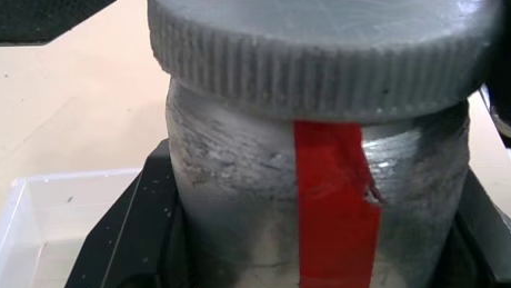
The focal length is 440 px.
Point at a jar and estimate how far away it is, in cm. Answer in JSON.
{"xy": [324, 226], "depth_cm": 5.7}
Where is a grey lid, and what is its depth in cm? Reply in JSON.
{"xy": [324, 2], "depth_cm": 5.9}
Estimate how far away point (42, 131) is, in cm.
39.7
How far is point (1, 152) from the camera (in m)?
0.366
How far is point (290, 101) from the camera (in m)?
0.051
